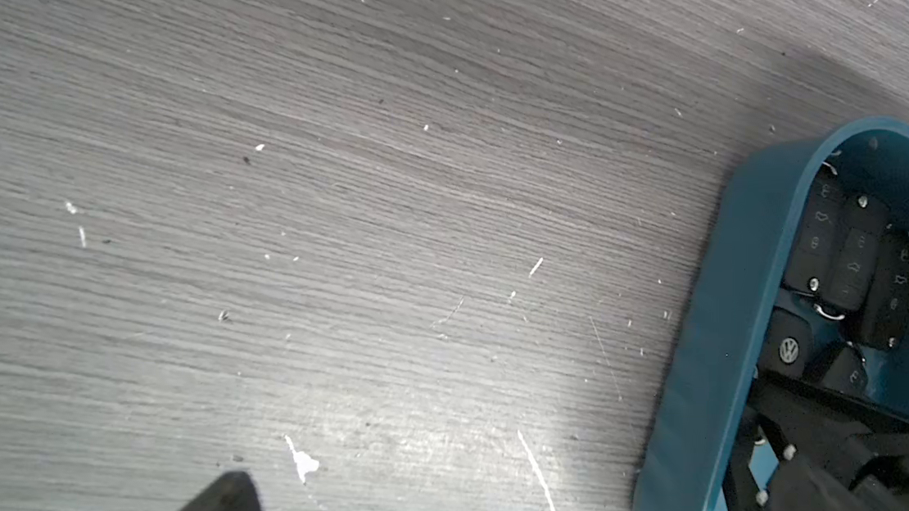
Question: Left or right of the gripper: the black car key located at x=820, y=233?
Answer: Right.

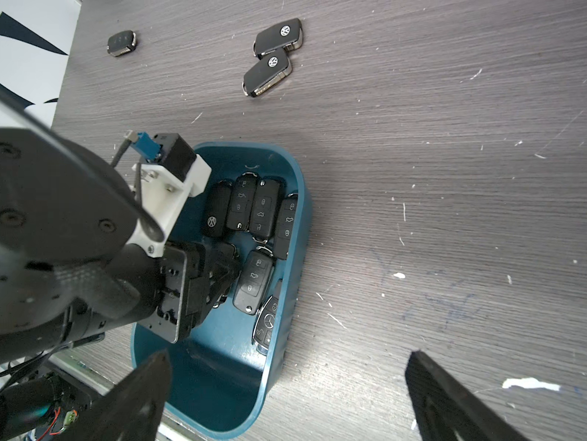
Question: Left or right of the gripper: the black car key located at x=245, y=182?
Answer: Left.

